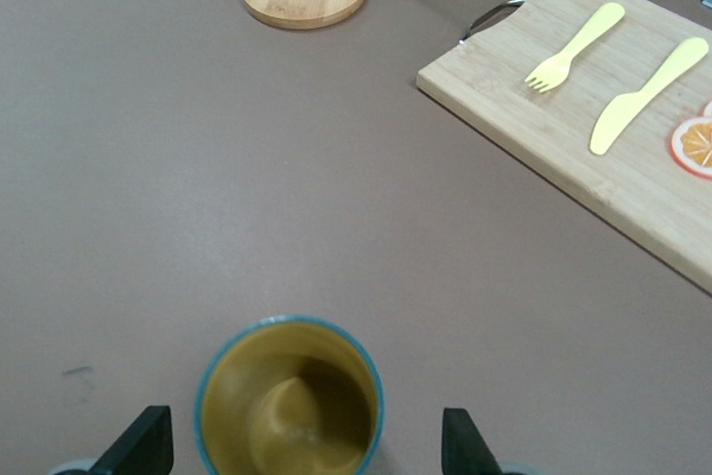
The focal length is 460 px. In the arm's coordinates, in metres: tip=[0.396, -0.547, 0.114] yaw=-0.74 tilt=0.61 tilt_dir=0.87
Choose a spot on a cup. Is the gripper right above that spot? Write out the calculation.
Cup: at (291, 404)
Going straight down, the gripper lands at: (326, 468)
Error right in the picture ~ -0.022 m
Error up in the picture ~ 0.038 m
Picture right, in the arm's axes = (cos(yaw), sin(yaw)) = (cos(-0.74), sin(-0.74)) = (0.738, -0.674)
Picture up, in the arm's axes = (-sin(yaw), cos(yaw)) = (0.674, 0.738)
Move = error right * picture right + error up * picture up = -0.022 * (0.738, -0.674) + 0.038 * (0.674, 0.738) = (0.009, 0.043) m
Goal = tip + move = (0.396, -0.547) + (0.009, 0.043) = (0.405, -0.504) m
Length of the move = sqrt(0.009**2 + 0.043**2) = 0.044 m
Lined up (within 0.02 m)? 0.044 >= 0.02, so no
